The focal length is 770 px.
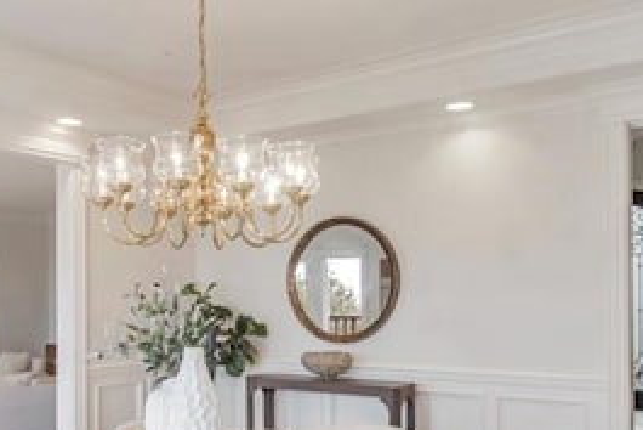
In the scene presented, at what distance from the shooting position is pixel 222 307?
214 inches

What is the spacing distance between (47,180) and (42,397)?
2.77 meters

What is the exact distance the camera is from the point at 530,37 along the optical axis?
4103mm

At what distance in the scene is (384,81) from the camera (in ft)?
15.0

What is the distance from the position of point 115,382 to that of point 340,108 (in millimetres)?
2285

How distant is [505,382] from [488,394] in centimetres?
13

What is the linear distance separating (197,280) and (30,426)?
5.64 feet

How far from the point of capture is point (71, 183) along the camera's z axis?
4802 millimetres

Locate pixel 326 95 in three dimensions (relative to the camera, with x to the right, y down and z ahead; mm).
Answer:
(10, -699, 4822)

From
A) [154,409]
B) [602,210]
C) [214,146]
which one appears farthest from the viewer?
[602,210]

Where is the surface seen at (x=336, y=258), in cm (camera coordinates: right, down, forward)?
(8, 30, 515)

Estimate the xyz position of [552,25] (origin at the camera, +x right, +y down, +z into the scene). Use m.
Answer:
(1.09, -0.89, 4.01)

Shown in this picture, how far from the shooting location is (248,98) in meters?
5.10

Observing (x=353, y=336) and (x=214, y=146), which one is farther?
(x=353, y=336)

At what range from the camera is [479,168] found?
4759 millimetres

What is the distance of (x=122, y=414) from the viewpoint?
4954mm

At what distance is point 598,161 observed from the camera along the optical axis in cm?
441

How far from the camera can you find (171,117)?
16.9 ft

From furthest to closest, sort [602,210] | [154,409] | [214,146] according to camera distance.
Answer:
[602,210], [214,146], [154,409]

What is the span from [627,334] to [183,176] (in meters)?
2.69

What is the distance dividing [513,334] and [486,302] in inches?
9.5

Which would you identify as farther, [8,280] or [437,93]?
[8,280]
